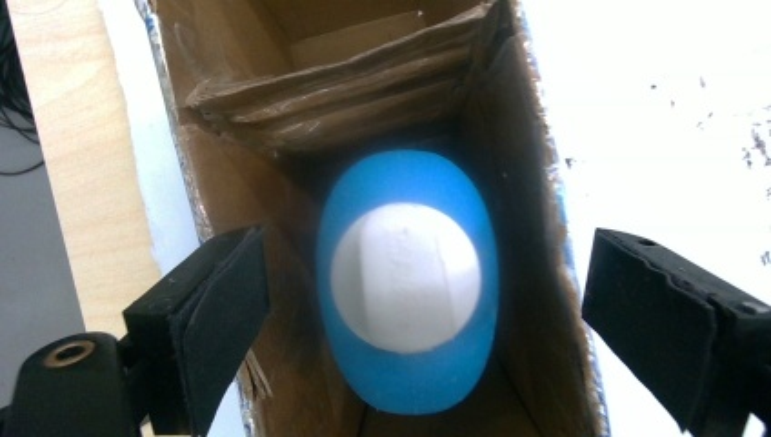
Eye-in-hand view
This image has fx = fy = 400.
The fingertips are 17.3 cm off the work surface.
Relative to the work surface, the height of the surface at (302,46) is 1.7 cm.
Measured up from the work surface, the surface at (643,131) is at 0.0 cm.
